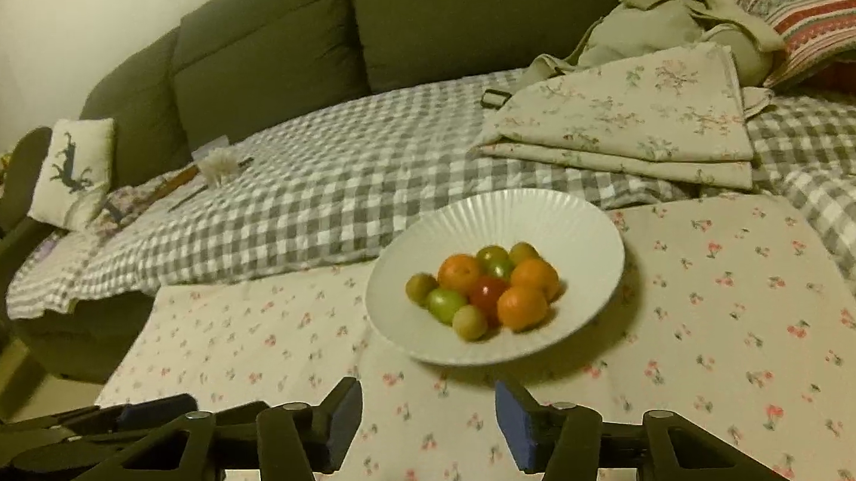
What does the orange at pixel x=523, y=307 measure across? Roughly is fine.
Roughly 35 mm.
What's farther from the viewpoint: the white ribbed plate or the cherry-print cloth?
The white ribbed plate.
